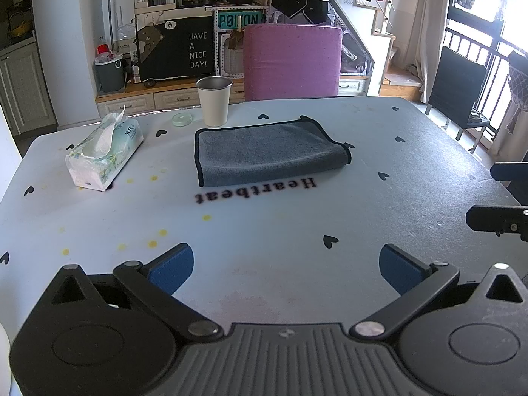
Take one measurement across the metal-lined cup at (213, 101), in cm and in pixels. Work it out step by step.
Actual size ≈ 6.6 cm
Endpoints: (199, 101), (228, 101)
Size in the image = 228 - 199 = 29 px
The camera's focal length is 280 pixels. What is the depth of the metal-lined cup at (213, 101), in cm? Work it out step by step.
Depth = focal length × actual size / size in the image = 280 × 6.6 / 29 = 63.7 cm
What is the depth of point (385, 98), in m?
0.881
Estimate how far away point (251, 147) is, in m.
0.580
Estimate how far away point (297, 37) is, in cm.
183.6
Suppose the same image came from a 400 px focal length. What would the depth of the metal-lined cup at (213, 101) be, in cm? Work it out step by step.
Depth = focal length × actual size / size in the image = 400 × 6.6 / 29 = 91.0 cm
